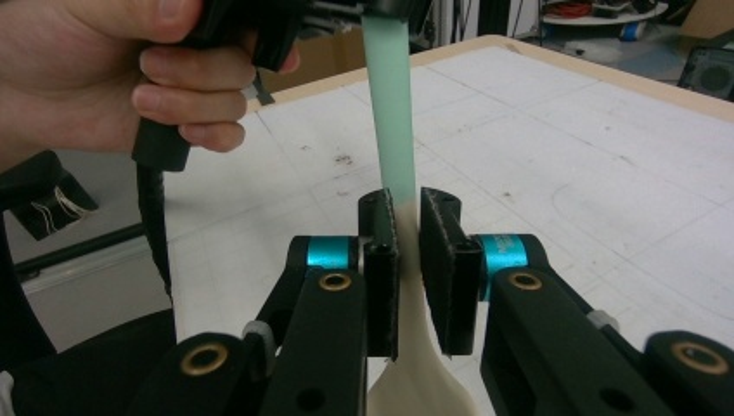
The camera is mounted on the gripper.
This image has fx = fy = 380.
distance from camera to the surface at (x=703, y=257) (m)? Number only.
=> 0.236
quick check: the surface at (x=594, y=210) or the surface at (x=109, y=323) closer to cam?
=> surface at (x=594, y=210)
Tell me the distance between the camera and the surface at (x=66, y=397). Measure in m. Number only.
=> 0.280
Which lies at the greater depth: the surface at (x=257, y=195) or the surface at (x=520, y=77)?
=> surface at (x=520, y=77)
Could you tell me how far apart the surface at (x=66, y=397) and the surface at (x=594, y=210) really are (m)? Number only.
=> 0.419
